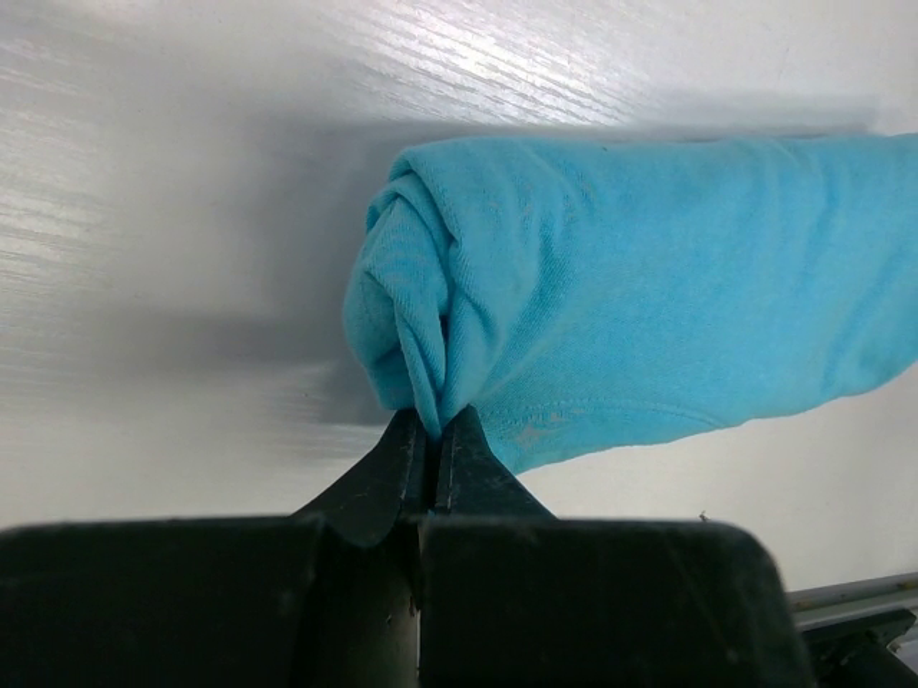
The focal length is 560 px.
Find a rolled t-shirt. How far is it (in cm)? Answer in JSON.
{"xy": [646, 287], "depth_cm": 15.1}
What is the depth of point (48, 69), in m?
0.110
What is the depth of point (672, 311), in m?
0.159
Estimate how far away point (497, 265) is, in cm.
12.3
